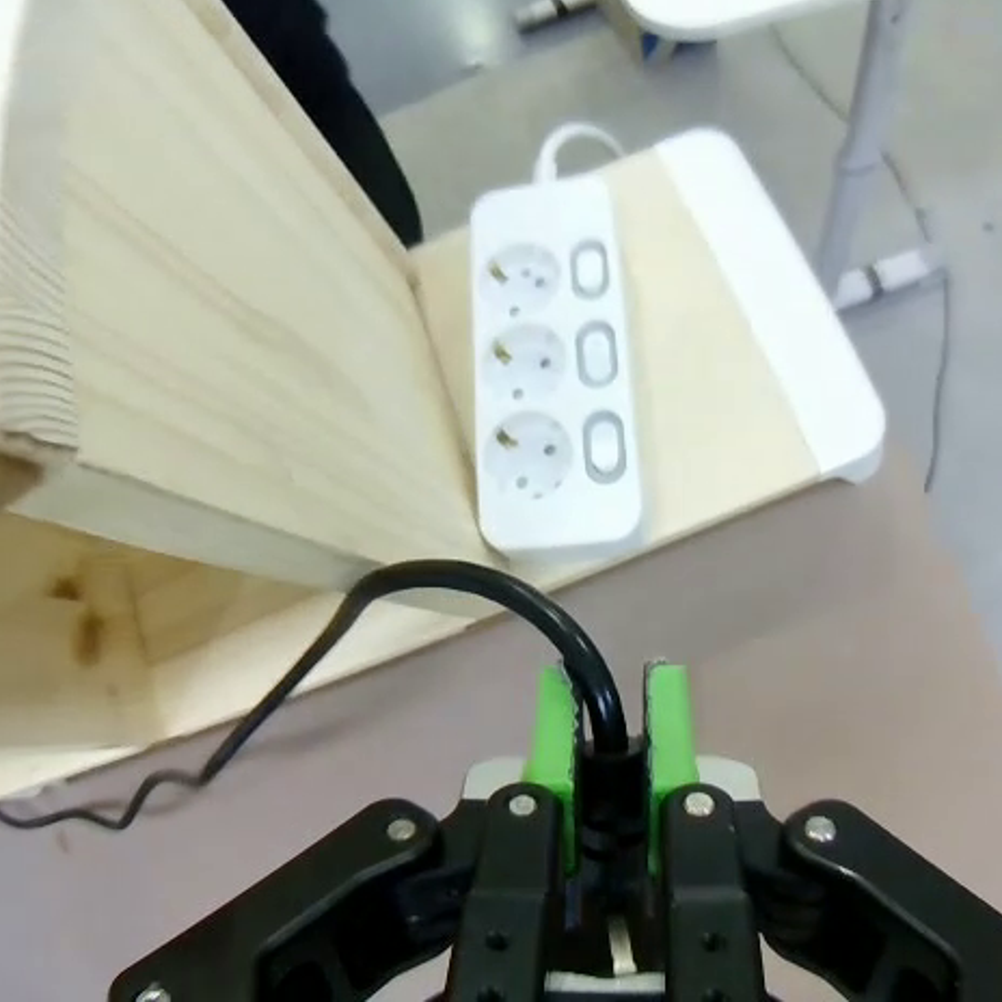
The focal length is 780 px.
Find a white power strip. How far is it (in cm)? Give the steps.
Location: (558, 378)
Edge pixels: (476, 369), (632, 359)
Apparent size = √((632 - 476)² + (369 - 359)²) = 156 px
Real size ≈ 7.0 cm
Distance from the camera = focal length · real size / apparent size = 780 · 7.0 / 156 = 35.0 cm
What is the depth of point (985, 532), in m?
1.259
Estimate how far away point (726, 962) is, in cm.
7.4
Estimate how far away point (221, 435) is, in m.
0.138
